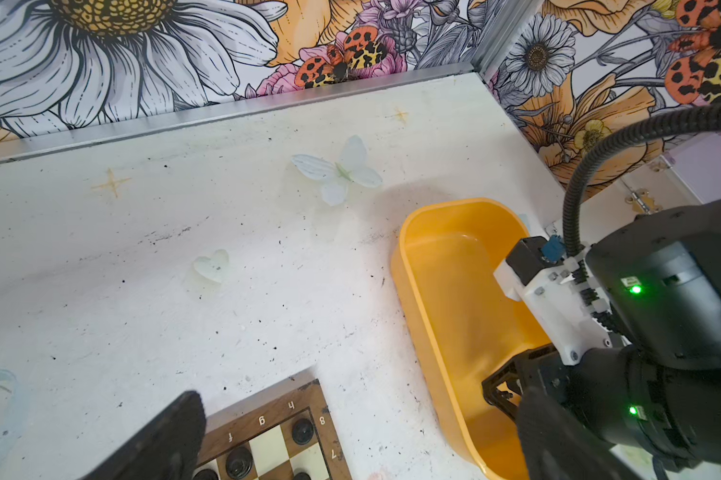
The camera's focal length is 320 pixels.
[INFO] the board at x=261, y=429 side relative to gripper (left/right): left
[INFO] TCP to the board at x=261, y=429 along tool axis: 11.0 cm
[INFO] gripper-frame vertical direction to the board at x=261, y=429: down
